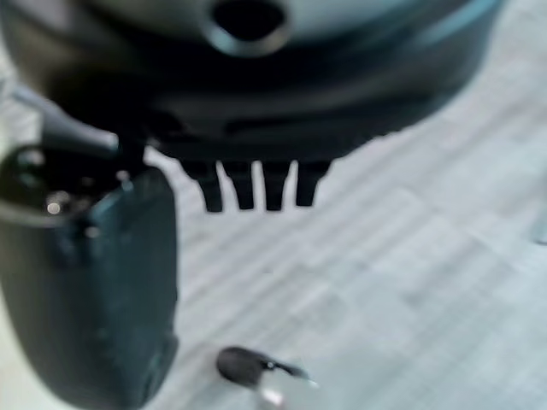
Q1. What's the depth to point (463, 319)?
A. 269 mm
B. 1057 mm
C. 533 mm
A1. C

Q2. Which sits in front relative to the camera, point (468, 360) or point (154, 342)?
A. point (468, 360)
B. point (154, 342)
A2. B

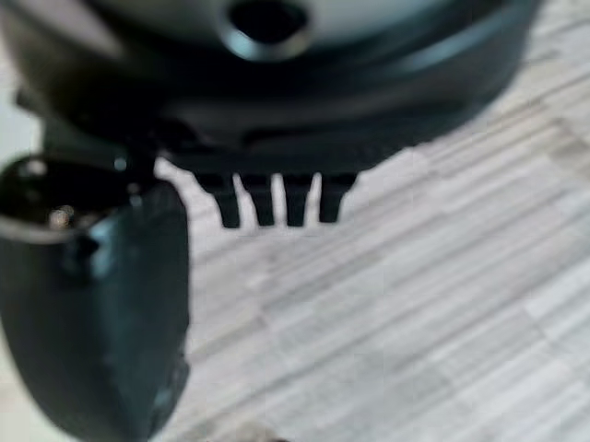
Q3. What's the depth to point (28, 131)?
A. 1225 mm
B. 758 mm
A3. B

Q4. Which sits in front relative to the camera, point (289, 296) or point (103, 379)?
A. point (103, 379)
B. point (289, 296)
A4. A

